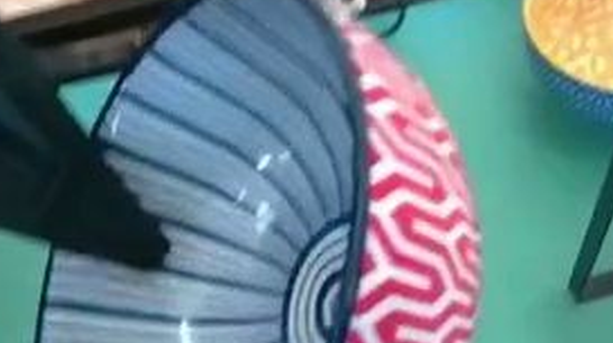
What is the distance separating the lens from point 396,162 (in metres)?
0.124

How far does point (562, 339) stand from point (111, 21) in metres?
0.365

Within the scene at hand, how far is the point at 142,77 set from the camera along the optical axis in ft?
0.640

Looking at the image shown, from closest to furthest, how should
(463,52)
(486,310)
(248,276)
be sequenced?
(248,276) < (486,310) < (463,52)

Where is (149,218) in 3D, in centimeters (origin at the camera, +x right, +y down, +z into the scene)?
(-3.9, 1.2, 18.3)

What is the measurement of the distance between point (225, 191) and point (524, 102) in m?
0.278

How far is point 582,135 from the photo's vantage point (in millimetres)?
404

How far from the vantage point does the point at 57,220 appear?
0.166 m

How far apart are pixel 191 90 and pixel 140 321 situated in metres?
0.062

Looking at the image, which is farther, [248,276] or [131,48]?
[131,48]

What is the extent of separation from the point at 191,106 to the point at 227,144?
14 millimetres

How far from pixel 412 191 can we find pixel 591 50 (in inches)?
12.83

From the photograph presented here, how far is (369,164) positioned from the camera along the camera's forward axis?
120 mm

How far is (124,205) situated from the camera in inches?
6.92

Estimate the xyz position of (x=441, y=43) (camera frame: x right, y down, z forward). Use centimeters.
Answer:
(8.4, -7.8, 46.2)

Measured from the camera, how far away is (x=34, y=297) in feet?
1.382

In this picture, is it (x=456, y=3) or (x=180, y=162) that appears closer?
(x=180, y=162)

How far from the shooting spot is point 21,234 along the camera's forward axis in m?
0.161

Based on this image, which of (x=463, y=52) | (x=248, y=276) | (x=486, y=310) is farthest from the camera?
(x=463, y=52)

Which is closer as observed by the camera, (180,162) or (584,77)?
(180,162)

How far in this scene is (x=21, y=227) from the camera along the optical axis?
0.161m

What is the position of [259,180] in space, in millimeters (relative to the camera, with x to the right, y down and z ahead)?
(-12, 3, 188)
